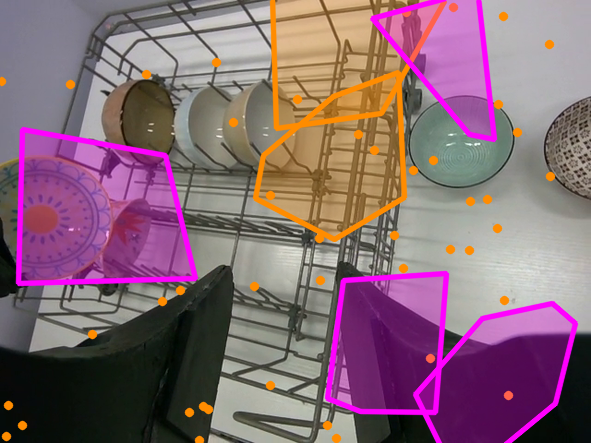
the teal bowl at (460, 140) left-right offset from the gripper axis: right by 20.8 cm
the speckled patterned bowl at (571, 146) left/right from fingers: right by 31.5 cm
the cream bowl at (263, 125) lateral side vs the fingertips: left
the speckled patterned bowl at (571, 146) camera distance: 40.7 cm
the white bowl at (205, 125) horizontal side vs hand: left
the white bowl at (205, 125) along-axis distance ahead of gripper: 35.2 cm
